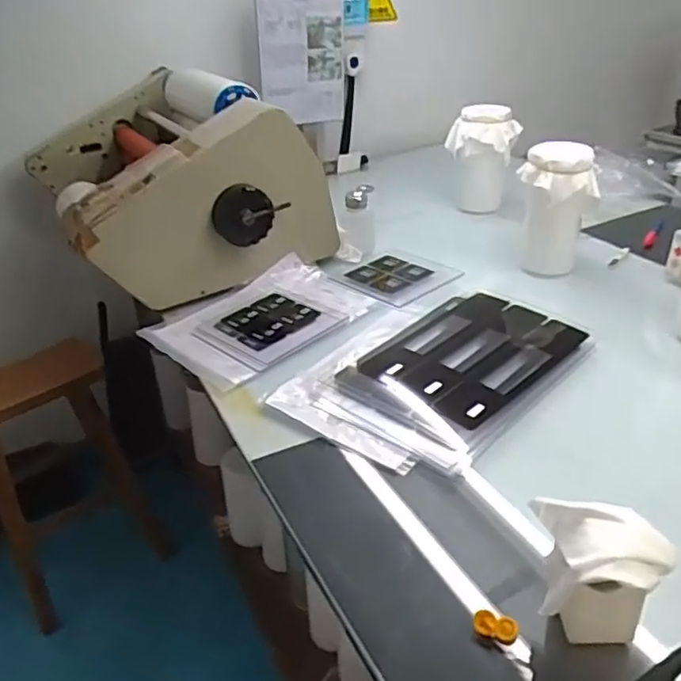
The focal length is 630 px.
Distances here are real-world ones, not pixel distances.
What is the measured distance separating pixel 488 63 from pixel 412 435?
162.1cm

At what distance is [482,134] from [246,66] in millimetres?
680

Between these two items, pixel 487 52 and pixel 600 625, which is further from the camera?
pixel 487 52

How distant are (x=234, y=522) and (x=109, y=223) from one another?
790 mm

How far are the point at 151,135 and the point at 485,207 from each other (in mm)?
796

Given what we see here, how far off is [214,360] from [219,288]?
0.215 m

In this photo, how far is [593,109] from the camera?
8.019 ft

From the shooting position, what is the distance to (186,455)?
193.1 cm

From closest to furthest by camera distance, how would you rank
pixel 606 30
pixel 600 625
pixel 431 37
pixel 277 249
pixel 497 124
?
pixel 600 625, pixel 277 249, pixel 497 124, pixel 431 37, pixel 606 30

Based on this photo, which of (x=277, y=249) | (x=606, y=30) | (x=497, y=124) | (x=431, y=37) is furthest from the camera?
(x=606, y=30)

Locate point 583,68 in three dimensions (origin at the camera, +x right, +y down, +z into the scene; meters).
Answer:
(0.933, -1.042, 2.399)

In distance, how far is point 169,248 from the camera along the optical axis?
1012mm

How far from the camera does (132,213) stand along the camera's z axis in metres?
0.965

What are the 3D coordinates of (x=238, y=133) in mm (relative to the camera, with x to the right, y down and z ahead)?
(-163, -332, 1004)

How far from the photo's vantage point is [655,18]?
2321mm

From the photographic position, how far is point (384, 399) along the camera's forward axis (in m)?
0.802

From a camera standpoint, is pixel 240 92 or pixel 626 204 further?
pixel 626 204

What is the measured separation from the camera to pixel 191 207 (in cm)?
100.3

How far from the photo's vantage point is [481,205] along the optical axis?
1.406 meters

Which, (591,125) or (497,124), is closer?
(497,124)

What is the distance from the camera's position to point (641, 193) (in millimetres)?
1411

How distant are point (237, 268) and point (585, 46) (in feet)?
6.435

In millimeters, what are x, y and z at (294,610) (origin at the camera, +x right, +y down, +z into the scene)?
(-92, 546, 1263)
